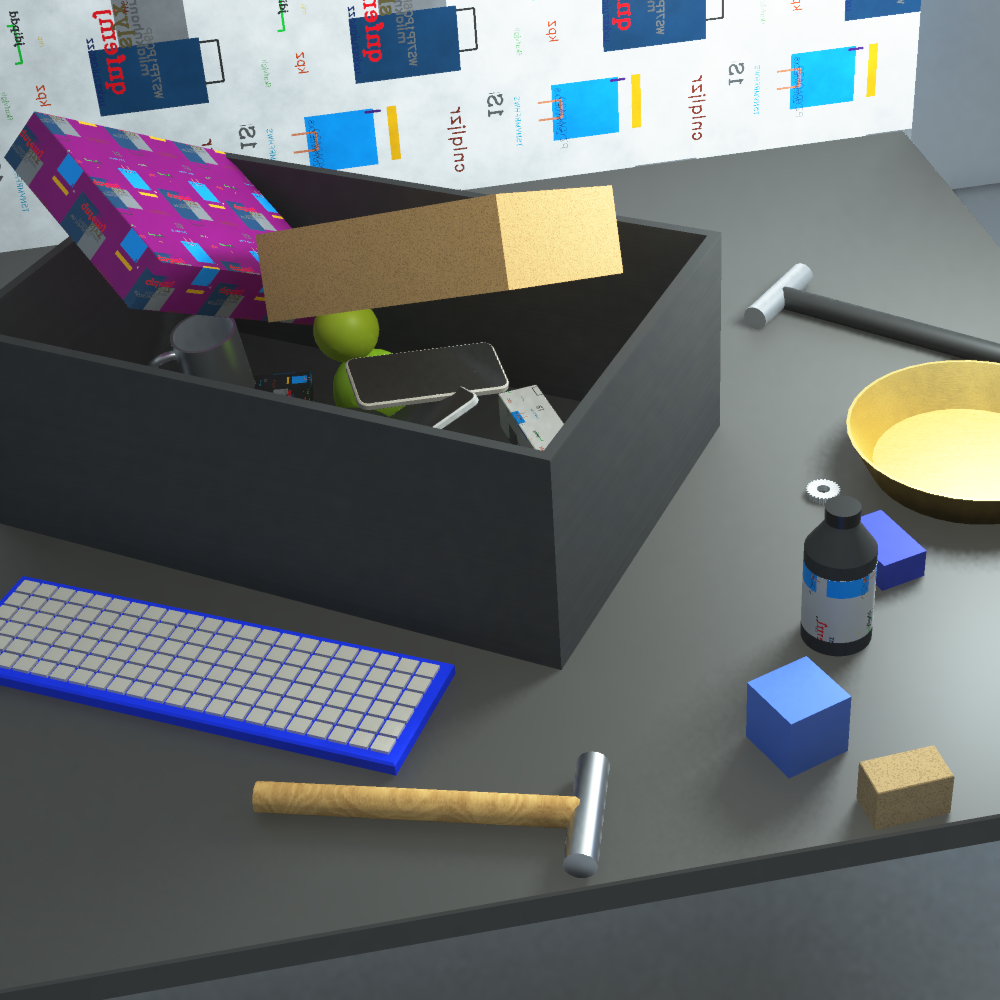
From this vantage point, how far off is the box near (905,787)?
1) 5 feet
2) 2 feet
1
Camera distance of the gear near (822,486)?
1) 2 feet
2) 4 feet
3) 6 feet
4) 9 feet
3
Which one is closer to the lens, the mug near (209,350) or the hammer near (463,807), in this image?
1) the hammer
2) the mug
1
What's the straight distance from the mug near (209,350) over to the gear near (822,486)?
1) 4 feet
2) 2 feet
2
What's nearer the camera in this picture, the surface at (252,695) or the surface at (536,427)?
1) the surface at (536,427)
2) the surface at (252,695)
2
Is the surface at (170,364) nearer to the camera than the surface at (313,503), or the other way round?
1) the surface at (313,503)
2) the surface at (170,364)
1
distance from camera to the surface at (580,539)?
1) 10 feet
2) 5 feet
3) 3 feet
2
